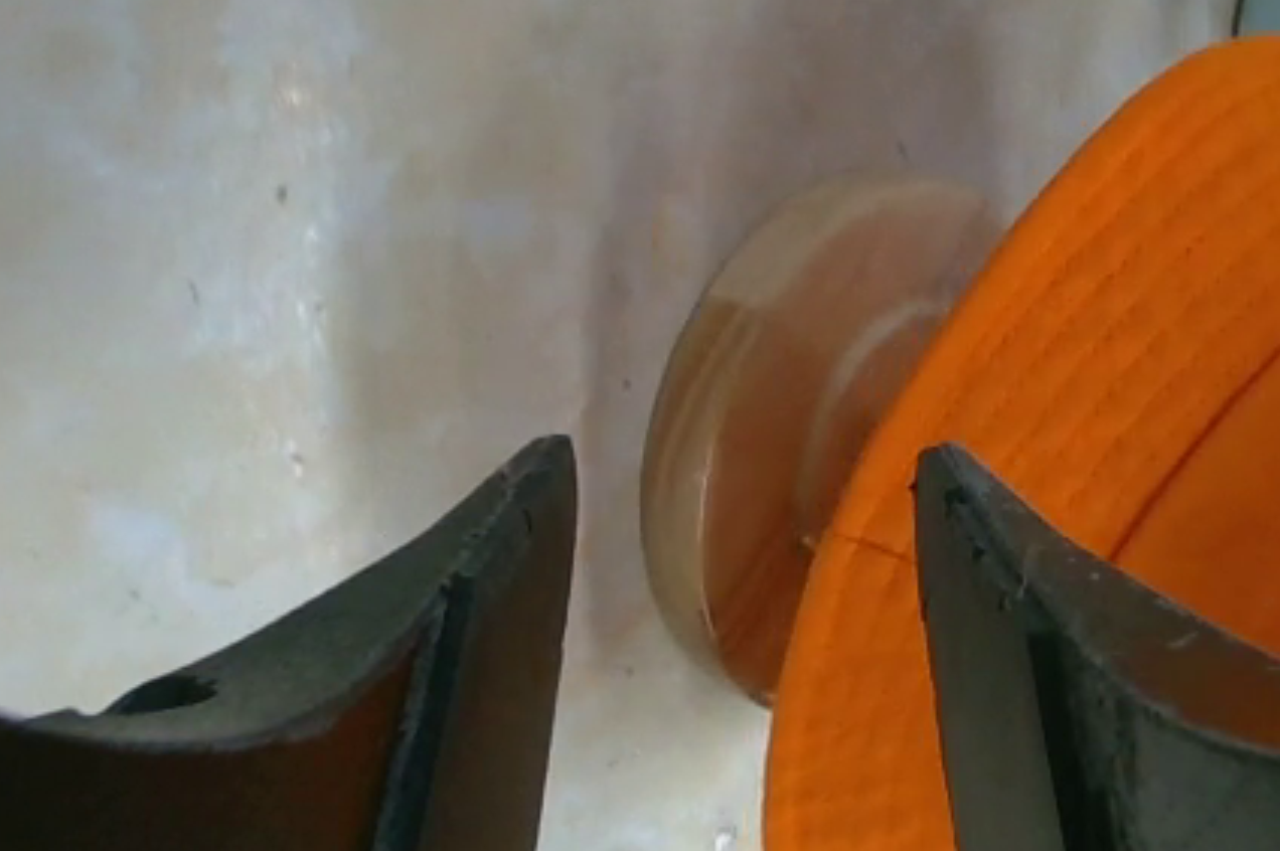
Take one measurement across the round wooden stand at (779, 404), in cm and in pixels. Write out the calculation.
True size: about 12.8 cm
Endpoints: (670, 627), (890, 180)
Size in the image = sqrt((890 - 670)^2 + (627 - 180)^2) = 498 px
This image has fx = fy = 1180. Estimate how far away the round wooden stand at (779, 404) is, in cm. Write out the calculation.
Distance from the camera = focal length * true size / size in the image = 1180 * 12.8 / 498 = 30.3 cm
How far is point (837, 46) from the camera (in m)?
0.31
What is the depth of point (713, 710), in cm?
32.8
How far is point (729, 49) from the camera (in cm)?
28.1
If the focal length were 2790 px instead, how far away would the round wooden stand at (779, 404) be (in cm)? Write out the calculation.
Distance from the camera = focal length * true size / size in the image = 2790 * 12.8 / 498 = 71.7 cm
